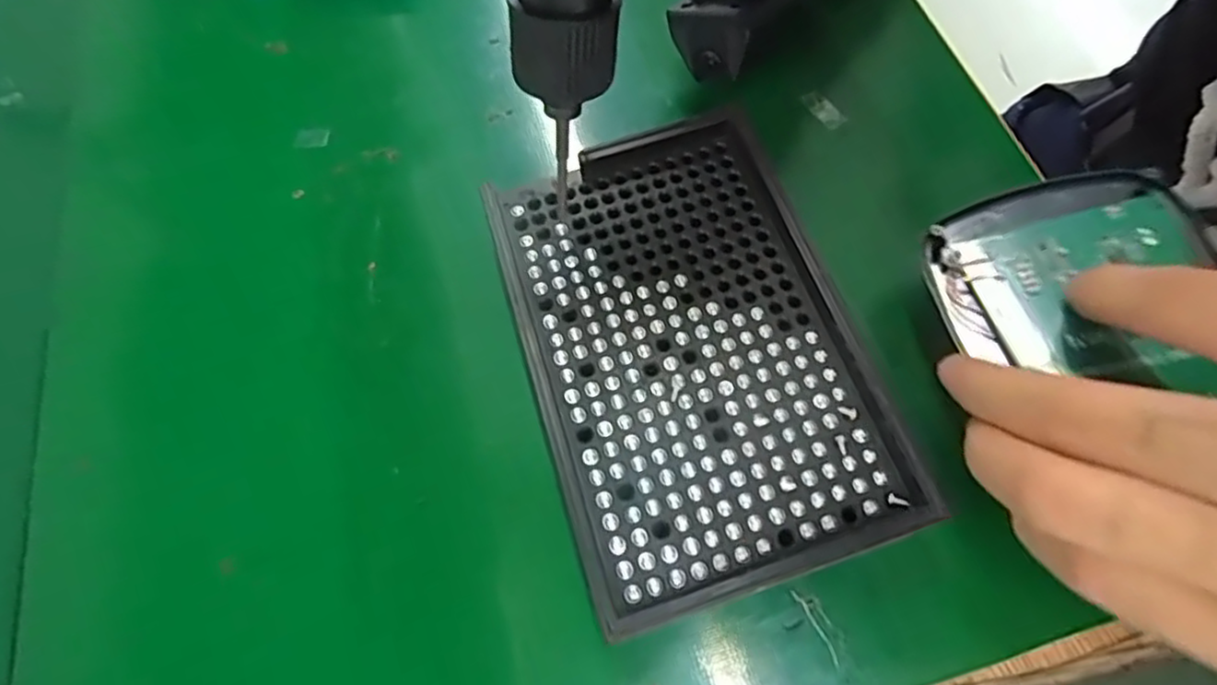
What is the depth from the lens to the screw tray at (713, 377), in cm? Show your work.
Edges: (618, 142), (778, 583)
True span parallel to the image plane ≈ 14.3 cm
Apparent span = √((778 − 618)² + (583 − 142)²) = 469 px
Focal length ≈ 670 px
Distance from the camera = focal length × true span / apparent span = 670 × 14.3 / 469 = 20.4 cm
